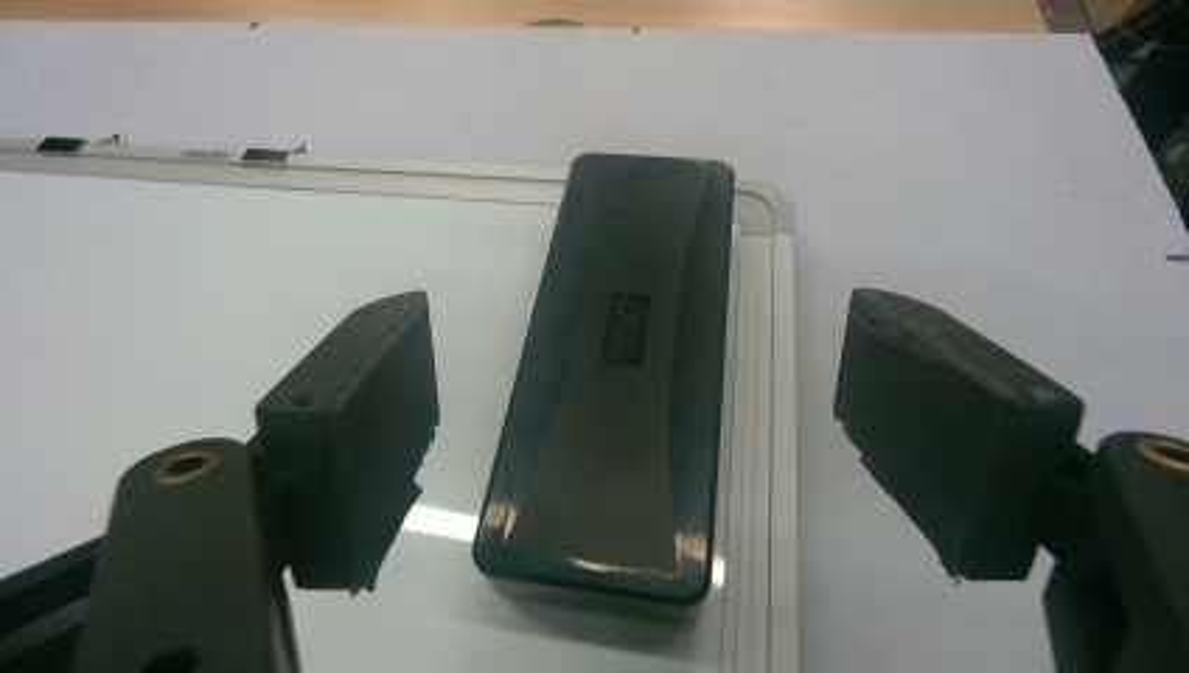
(1) So how far away from us is the eraser in this picture?
Solution: 5.8 inches
(2) Could you tell me the width of the eraser?
Solution: 2.0 inches
